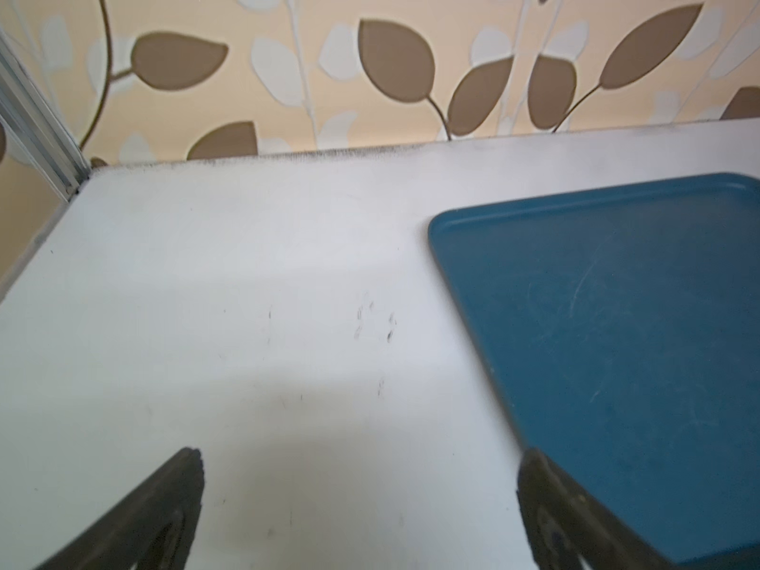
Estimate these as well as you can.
The gap from the gripper tips to the blue tray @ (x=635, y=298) is around 26.9 cm.
